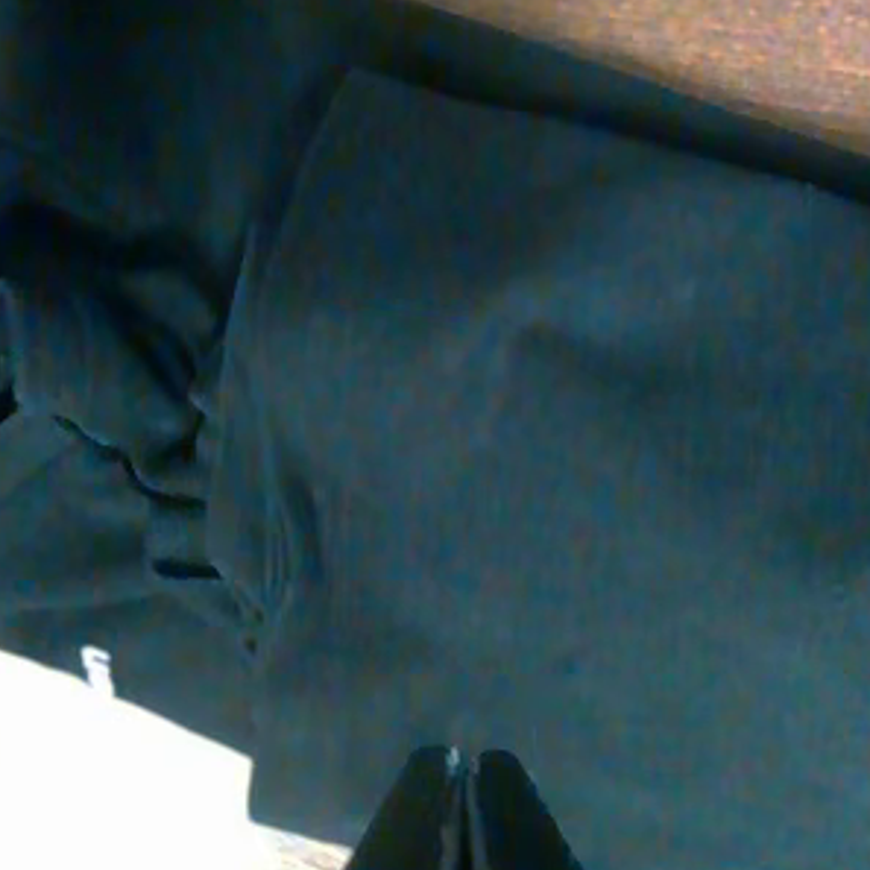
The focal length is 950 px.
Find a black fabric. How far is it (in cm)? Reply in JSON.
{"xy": [596, 435], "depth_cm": 19.7}
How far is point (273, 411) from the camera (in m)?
0.213
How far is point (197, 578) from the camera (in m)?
0.241
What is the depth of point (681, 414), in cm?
19.5
